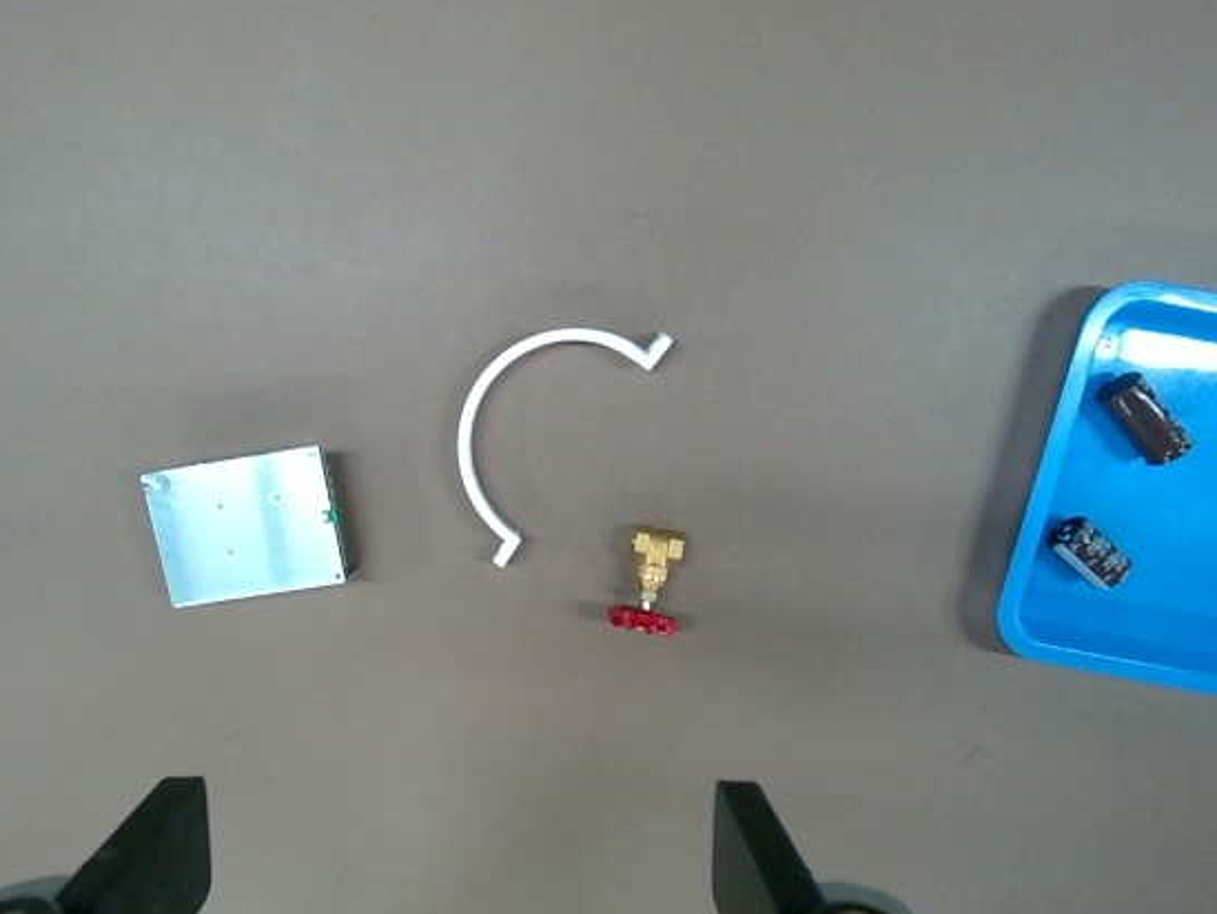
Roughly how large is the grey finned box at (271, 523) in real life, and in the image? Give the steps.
Physical span ≈ 13.1 cm
Edge pixels: (158, 542), (338, 513)
Span in pixels = √((338 − 158)² + (542 − 513)²) = 182 px
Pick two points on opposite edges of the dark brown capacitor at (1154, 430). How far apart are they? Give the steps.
Physical span ≈ 6.8 cm
Edge pixels: (1115, 379), (1176, 458)
Span in pixels = √((1176 − 1115)² + (458 − 379)²) = 100 px
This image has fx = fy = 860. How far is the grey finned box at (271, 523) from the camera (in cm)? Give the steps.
Depth = focal length × physical span / span in pixels = 860 × 13.1 / 182 = 61.9 cm
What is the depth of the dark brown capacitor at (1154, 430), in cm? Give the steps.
Depth = focal length × physical span / span in pixels = 860 × 6.8 / 100 = 58.5 cm
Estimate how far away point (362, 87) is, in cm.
58.0
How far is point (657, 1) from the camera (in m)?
0.563
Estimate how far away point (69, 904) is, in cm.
11.5
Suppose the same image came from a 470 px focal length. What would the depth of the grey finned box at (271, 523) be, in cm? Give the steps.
Depth = focal length × physical span / span in pixels = 470 × 13.1 / 182 = 33.8 cm
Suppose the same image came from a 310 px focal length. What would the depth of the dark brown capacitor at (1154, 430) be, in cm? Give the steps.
Depth = focal length × physical span / span in pixels = 310 × 6.8 / 100 = 21.1 cm
